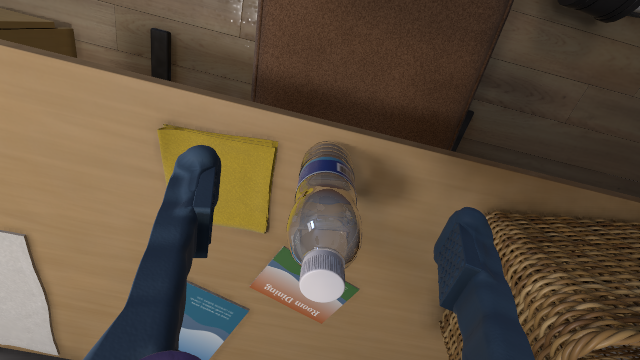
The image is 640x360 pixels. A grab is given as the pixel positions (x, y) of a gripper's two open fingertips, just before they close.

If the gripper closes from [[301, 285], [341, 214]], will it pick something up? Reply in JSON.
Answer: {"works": true}

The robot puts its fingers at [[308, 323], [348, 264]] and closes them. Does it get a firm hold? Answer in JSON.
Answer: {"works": false, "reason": "finger_hits_object"}

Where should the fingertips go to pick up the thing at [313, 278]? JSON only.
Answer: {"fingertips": [[274, 245], [369, 237]]}

